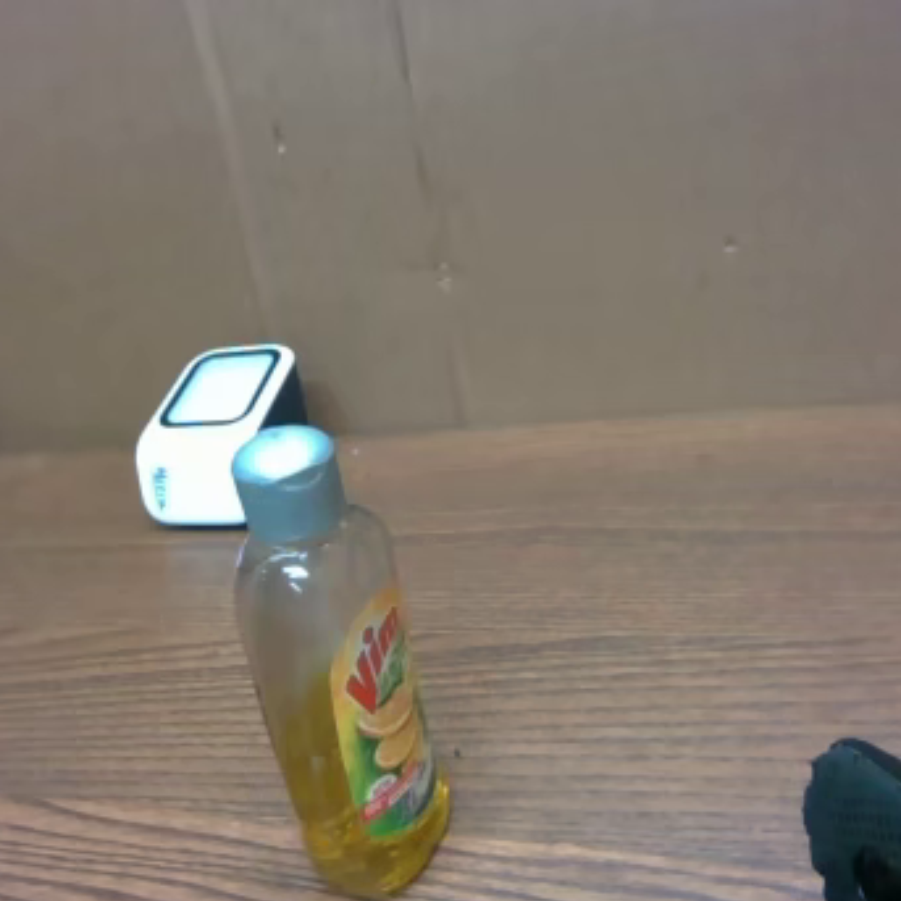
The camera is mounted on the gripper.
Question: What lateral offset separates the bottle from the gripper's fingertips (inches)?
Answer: left: 1.0

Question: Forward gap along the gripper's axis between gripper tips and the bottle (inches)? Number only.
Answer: 5.5

